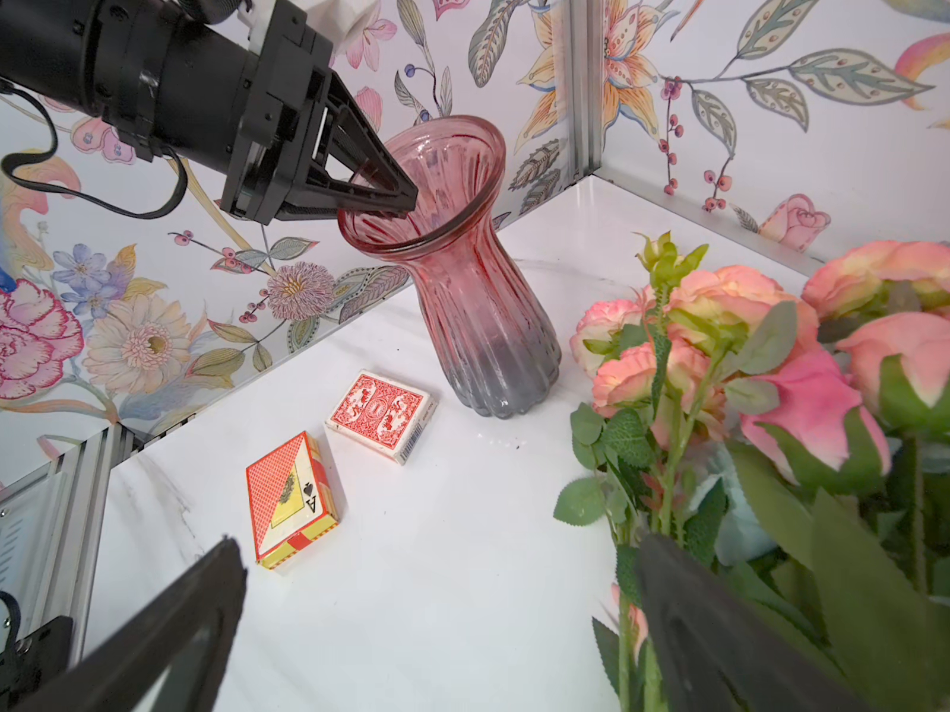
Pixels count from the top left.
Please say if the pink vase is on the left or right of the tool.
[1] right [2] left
1

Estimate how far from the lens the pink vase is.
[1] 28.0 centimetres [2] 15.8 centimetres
1

